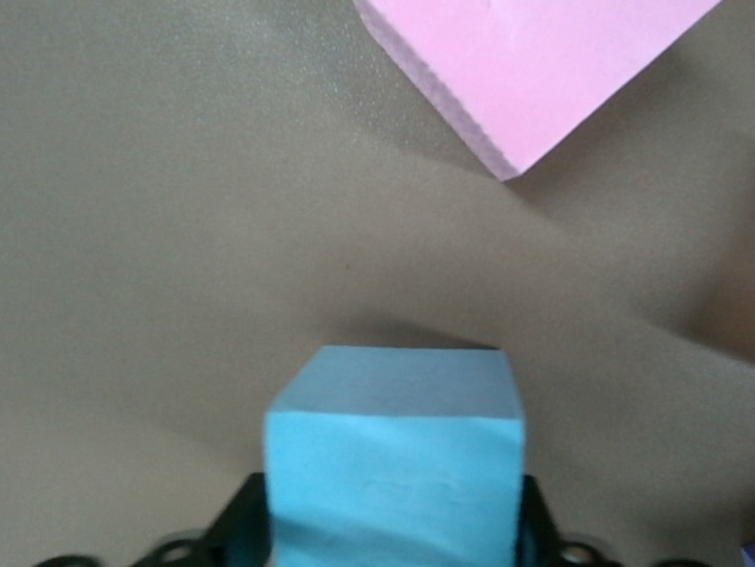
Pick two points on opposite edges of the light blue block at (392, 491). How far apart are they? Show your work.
Physical size ≈ 5.7 cm
Edges: (268, 489), (519, 495)
Size in pixels = √((519 − 268)² + (495 − 489)²) = 251 px
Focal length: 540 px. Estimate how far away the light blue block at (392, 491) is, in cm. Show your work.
Depth = focal length × physical size ÷ size in pixels = 540 × 5.7 ÷ 251 = 12.3 cm
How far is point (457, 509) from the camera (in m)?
0.123
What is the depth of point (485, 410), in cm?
12.4
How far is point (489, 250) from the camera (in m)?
0.173
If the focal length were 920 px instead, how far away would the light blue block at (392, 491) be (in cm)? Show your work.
Depth = focal length × physical size ÷ size in pixels = 920 × 5.7 ÷ 251 = 20.9 cm
